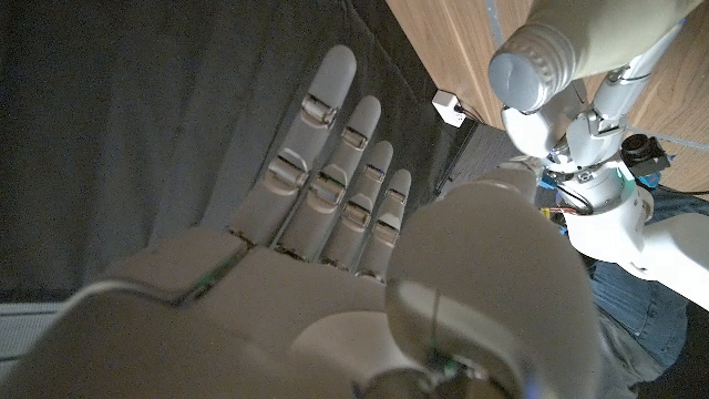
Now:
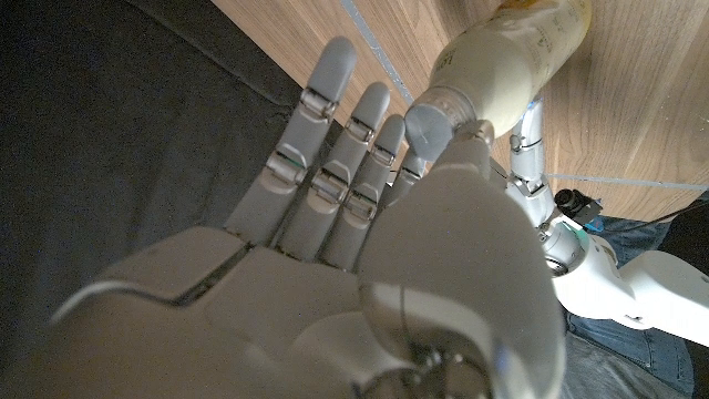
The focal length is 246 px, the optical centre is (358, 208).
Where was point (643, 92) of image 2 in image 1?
out of view
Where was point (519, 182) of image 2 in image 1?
[593, 117]
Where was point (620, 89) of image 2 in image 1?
out of view
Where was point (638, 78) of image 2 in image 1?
out of view
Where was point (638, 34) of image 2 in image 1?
out of view
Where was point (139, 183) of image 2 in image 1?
[188, 48]
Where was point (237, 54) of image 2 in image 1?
out of view
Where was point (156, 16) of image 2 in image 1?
out of view
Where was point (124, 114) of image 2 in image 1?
out of view
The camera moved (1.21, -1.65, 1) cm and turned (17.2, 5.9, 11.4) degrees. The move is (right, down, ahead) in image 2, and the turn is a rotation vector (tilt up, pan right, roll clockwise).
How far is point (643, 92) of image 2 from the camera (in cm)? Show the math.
Match in image 1: out of view, so can't triangulate
Estimated depth ≈ 33.3 cm
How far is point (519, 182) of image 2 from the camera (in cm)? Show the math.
Match in image 1: (593, 117)
Lens distortion: small, but non-square pixels can throw off triangulation
Estimated depth ≈ 21.9 cm
